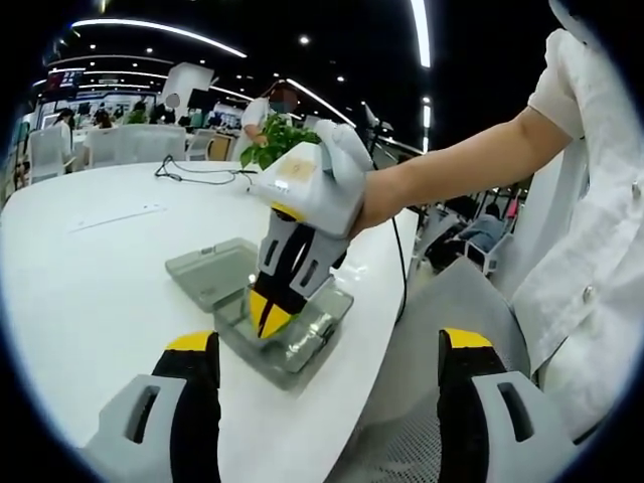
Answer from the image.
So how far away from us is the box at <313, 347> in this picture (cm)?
about 20.4 centimeters
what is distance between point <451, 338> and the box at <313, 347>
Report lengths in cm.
about 15.5 centimeters
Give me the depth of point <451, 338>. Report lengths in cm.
about 8.7 centimeters
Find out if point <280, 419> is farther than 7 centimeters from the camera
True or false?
true
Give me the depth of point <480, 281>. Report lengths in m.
about 0.269 meters
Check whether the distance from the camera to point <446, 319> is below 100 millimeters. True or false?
false
